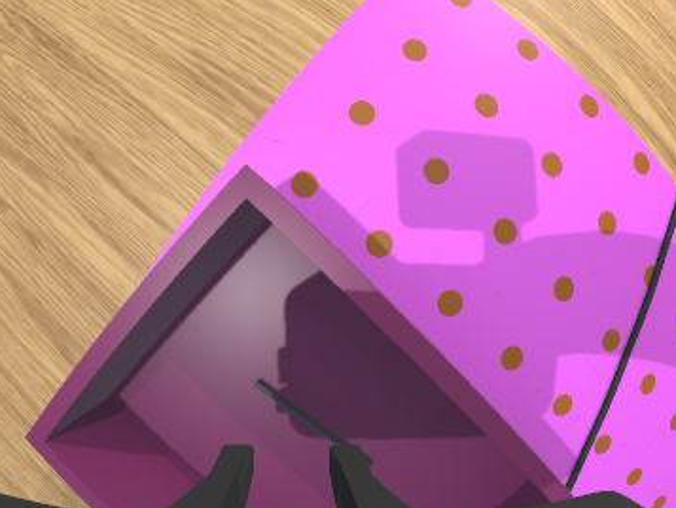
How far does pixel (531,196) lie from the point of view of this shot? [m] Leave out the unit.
0.175
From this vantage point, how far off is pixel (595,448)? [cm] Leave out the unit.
17.7
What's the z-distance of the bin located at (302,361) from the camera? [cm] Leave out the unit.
17.3
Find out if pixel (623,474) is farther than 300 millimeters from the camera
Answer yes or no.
no
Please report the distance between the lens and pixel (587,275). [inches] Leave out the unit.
6.9
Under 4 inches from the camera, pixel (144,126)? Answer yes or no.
no
